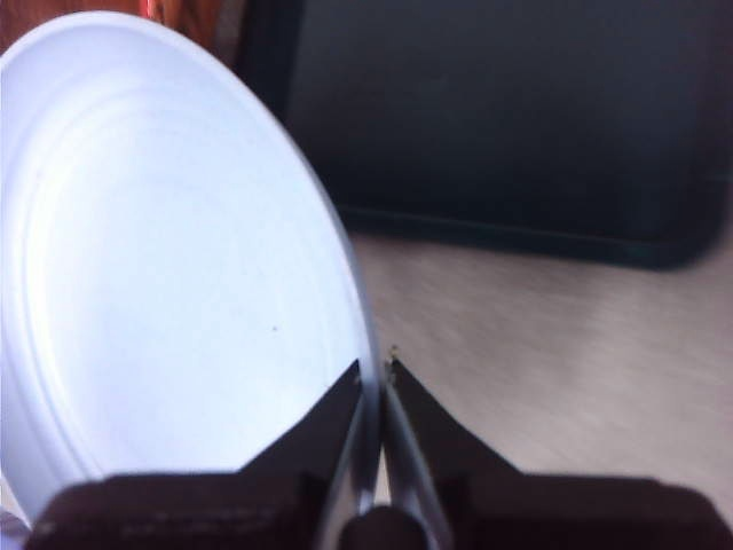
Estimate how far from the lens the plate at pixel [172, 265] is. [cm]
approximately 17.3 cm

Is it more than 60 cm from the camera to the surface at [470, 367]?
no

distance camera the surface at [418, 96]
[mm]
approximately 268 mm

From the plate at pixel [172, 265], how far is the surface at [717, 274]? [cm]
approximately 20.4 cm

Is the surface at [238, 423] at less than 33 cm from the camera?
yes

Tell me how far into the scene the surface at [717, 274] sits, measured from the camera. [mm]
approximately 204 mm

